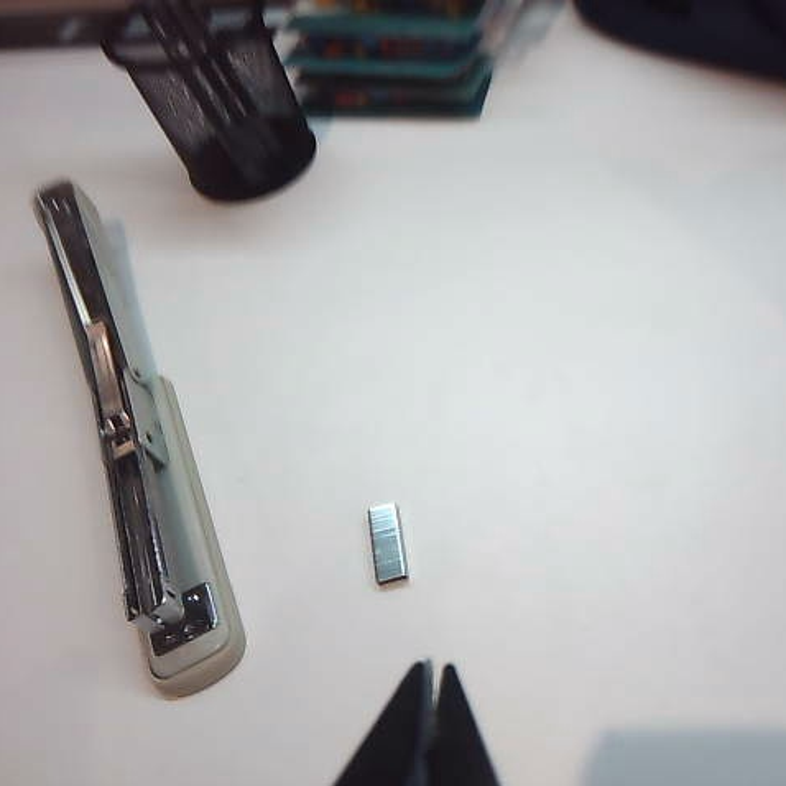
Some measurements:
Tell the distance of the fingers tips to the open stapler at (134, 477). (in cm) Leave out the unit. 28
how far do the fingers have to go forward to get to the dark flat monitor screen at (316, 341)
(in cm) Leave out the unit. not in the image
